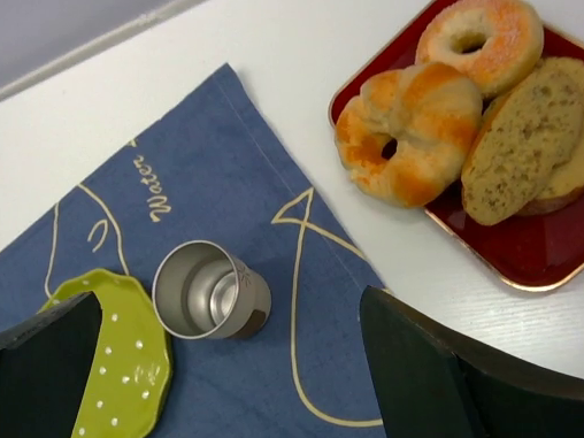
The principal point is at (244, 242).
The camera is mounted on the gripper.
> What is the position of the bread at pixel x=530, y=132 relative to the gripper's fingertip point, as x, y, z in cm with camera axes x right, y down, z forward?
(19.9, -9.4, 15.6)
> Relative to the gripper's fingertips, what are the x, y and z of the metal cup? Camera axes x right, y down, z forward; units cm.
(-2.7, 2.8, 25.6)
